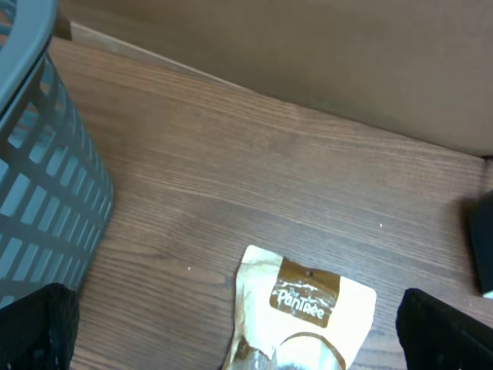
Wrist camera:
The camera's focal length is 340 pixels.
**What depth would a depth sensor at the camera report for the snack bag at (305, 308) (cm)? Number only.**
36

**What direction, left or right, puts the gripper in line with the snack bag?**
right

